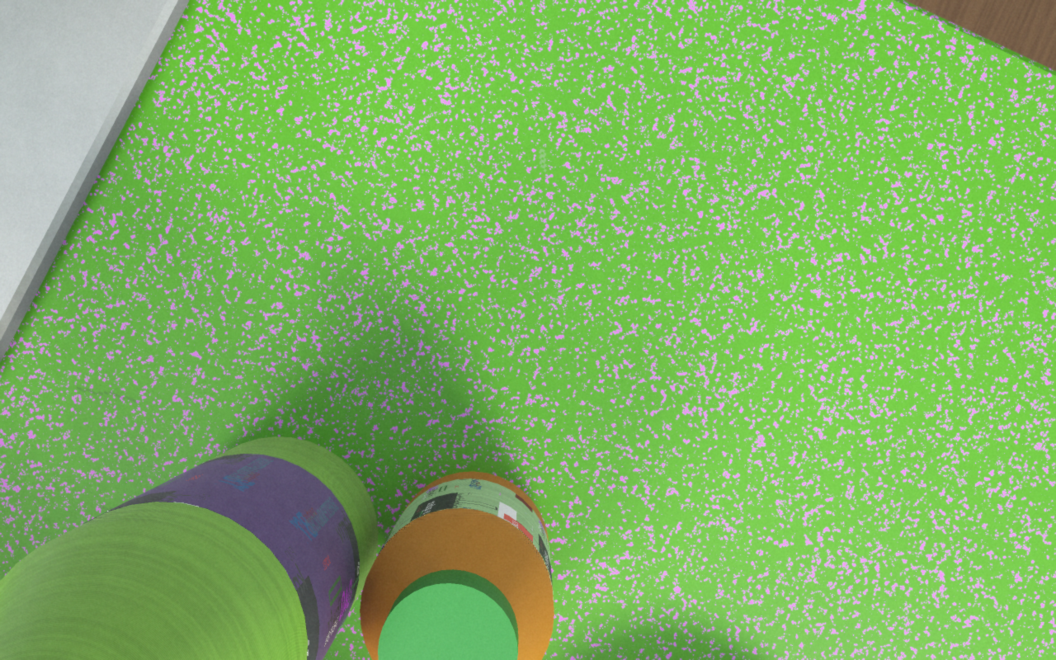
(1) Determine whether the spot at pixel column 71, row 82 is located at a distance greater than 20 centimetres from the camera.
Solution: yep
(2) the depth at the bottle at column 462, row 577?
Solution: roughly 26.1 centimetres
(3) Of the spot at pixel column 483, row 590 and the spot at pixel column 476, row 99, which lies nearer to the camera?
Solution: the spot at pixel column 483, row 590
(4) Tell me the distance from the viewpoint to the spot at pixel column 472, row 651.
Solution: roughly 25.5 centimetres
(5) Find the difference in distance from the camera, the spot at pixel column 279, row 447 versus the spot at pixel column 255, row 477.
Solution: roughly 4.9 centimetres
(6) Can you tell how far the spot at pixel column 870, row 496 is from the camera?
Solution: roughly 36.0 centimetres
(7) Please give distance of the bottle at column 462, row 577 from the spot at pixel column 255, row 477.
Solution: roughly 6.1 centimetres
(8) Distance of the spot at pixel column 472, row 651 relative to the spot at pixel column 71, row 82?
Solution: roughly 20.6 centimetres
